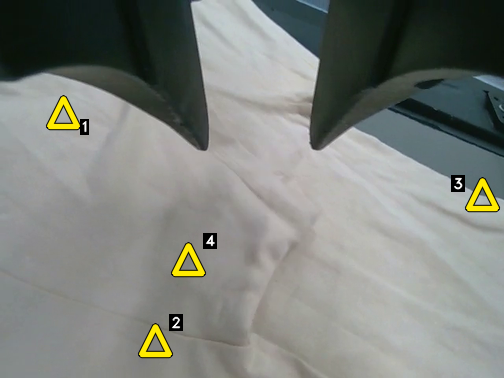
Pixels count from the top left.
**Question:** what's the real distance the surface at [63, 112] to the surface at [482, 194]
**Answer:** 13.8 inches

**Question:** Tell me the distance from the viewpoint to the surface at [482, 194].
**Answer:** 11.0 inches

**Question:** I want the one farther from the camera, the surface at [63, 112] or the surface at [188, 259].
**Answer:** The surface at [63, 112]

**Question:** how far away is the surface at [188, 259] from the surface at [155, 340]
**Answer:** 1.7 inches

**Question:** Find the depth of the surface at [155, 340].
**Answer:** 5.6 inches

